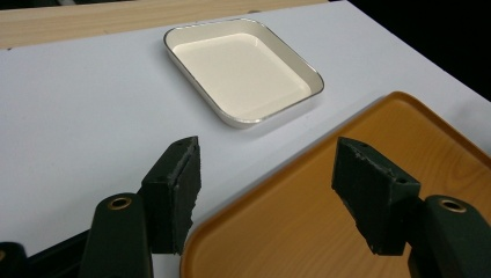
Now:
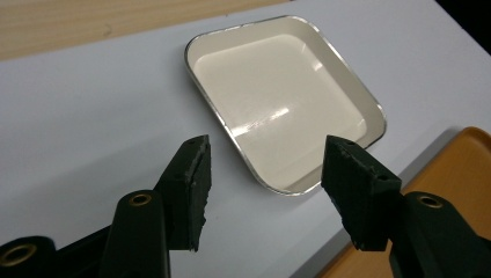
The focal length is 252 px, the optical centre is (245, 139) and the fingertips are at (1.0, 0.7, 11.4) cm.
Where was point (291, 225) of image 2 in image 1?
[256, 148]
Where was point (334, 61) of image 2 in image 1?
[281, 47]
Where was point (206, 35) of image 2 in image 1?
[180, 28]
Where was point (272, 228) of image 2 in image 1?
[241, 150]
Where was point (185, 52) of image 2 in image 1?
[164, 39]
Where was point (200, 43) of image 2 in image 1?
[176, 34]
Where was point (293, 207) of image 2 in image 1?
[257, 138]
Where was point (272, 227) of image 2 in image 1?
[241, 149]
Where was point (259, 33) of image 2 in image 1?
[222, 30]
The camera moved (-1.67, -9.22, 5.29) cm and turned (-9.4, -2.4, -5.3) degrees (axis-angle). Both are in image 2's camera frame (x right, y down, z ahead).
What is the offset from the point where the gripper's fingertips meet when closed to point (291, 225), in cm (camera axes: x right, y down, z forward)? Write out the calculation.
Match in image 1: (256, 148)
Lens distortion: small
Without the rotation = (256, 148) rotated by (9.4, 2.4, 5.3) degrees = (268, 108)
Disparity in y = 108 − 225 = -117 px
Pixels from centre = 108 − 139 = -31 px
Depth = (focal length × move down − pixels from centre × move ahead) ÷ disparity = (252 × (-9.22) − (-31) × 5.29) ÷ (-117) = (-2323.44 − (-163.99)) ÷ (-117) = -2159.45 ÷ (-117) = 18.5 cm
Right of the camera = (x − centre x) × depth ÷ focal length = (291 − 245) × 18.5 ÷ 252 = 3.4 cm
Down from the camera = (y − centre y) × depth ÷ focal length = (225 − 139) × 18.5 ÷ 252 = 6.3 cm
From the fingertips = (right, down, depth) − fingertips = (3.4, 6.3, 18.5) − (1.0, 0.7, 11.4) = (2.4, 5.6, 7.1) cm
Would closing now pinch that exact spot? no
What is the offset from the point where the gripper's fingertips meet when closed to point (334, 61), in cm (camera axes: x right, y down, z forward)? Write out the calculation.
Match in image 1: (281, 47)
Lens distortion: small
Without the rotation = (281, 47) rotated by (9.4, 2.4, 5.3) degrees = (306, 0)
Disparity in y = 0 − 61 = -61 px
Pixels from centre = 0 − 139 = -139 px
Depth = (focal length × move down − pixels from centre × move ahead) ÷ disparity = (252 × (-9.22) − (-139) × 5.29) ÷ (-61) = (-2323.44 − (-735.31)) ÷ (-61) = -1588.13 ÷ (-61) = 26.0 cm
Right of the camera = (x − centre x) × depth ÷ focal length = (334 − 245) × 26.0 ÷ 252 = 9.2 cm
Down from the camera = (y − centre y) × depth ÷ focal length = (61 − 139) × 26.0 ÷ 252 = -8.0 cm
From the fingertips = (right, down, depth) − fingertips = (9.2, -8.0, 26.0) − (1.0, 0.7, 11.4) = (8.2, -8.7, 14.6) cm
Would closing now pinch that exact spot? no
